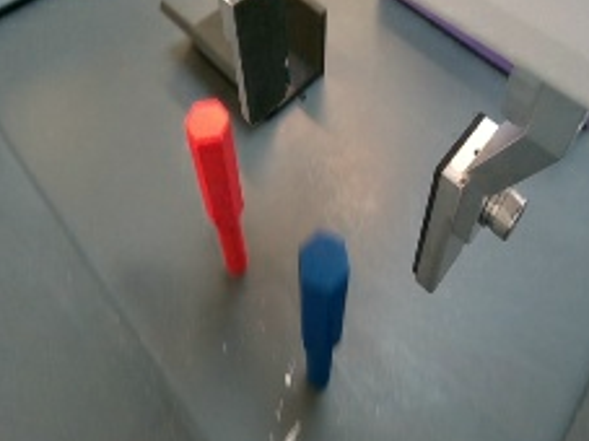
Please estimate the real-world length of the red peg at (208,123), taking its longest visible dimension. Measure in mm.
99 mm
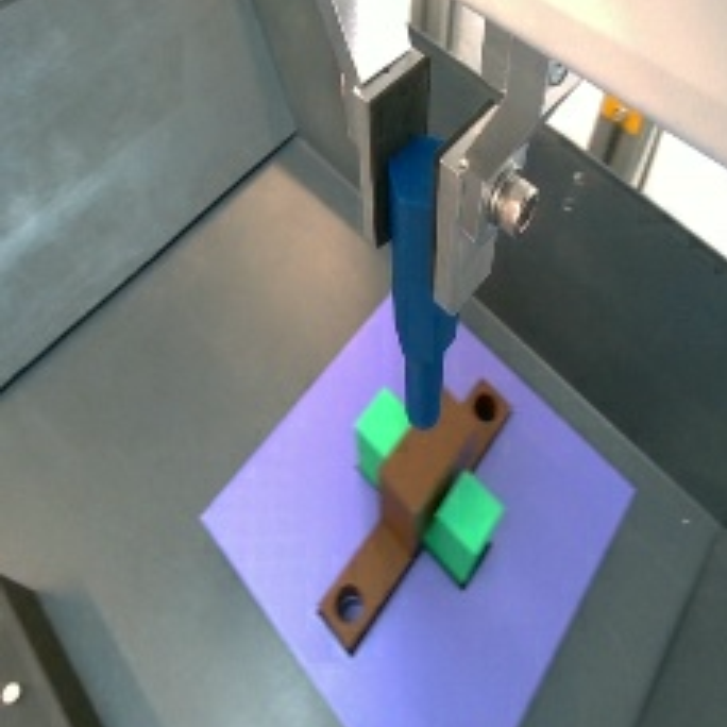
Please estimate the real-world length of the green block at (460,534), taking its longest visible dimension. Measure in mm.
55 mm
